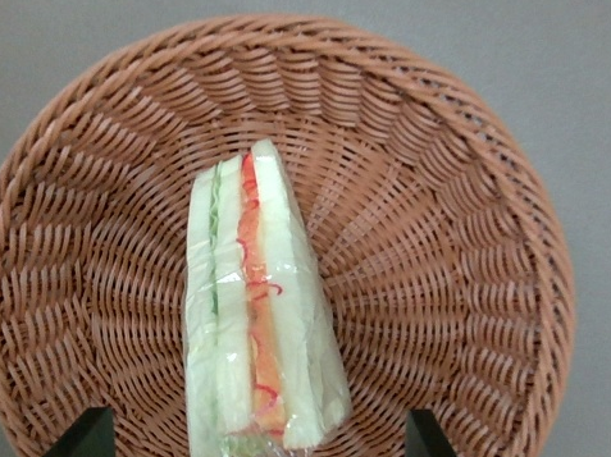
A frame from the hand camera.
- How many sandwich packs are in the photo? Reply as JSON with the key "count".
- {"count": 1}
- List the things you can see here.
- There is a wrapped sandwich, a round woven basket, a grey surface and two dark gripper tips.
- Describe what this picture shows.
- A sandwich in clear wrapping lies inside a brown wicker basket on a grey surface, with the dark tips of a gripper at the bottom edge.
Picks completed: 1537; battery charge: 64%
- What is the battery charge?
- The battery charge is 64%.
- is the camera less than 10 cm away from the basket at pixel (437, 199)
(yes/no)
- No
